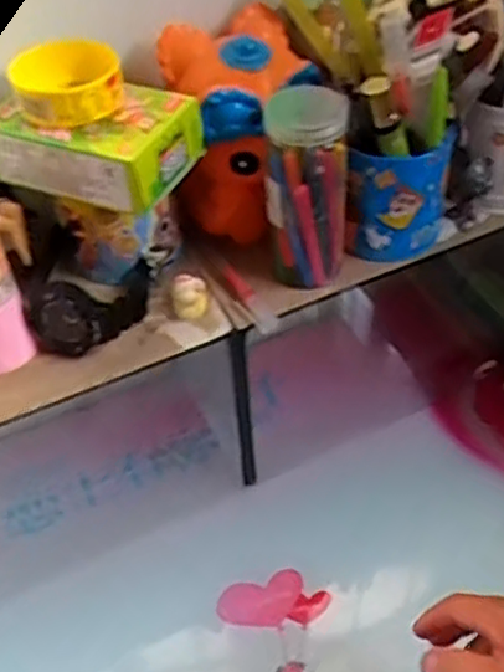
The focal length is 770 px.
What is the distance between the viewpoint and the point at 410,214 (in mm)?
561

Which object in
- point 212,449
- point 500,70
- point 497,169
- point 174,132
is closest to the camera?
point 174,132

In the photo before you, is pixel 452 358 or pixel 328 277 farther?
pixel 452 358

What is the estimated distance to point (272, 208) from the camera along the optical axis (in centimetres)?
53.4

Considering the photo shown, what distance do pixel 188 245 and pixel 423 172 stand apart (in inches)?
7.54

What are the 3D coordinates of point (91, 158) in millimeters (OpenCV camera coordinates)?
(-97, -107, 471)

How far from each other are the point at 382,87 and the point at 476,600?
1.074ft

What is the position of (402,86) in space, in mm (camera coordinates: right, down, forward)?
(100, -165, 503)

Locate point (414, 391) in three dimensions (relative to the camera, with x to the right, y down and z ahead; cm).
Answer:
(15.3, 5.3, 72.3)

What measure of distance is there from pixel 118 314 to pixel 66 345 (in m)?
0.040

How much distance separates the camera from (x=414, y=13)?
1.678ft

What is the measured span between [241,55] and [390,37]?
0.333 feet

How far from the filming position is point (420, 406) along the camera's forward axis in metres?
0.725

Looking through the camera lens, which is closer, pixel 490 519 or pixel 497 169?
pixel 497 169

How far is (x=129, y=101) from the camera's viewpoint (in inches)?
19.90

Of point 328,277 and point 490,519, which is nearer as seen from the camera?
point 328,277

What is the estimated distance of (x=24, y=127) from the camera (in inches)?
18.98

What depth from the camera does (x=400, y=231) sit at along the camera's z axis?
56.9cm

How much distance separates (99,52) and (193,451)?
375mm

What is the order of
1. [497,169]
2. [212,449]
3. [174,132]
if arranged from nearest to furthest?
[174,132] < [497,169] < [212,449]

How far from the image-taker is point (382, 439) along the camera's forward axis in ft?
2.453

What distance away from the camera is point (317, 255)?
54.8 cm

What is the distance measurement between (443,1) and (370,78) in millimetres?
68
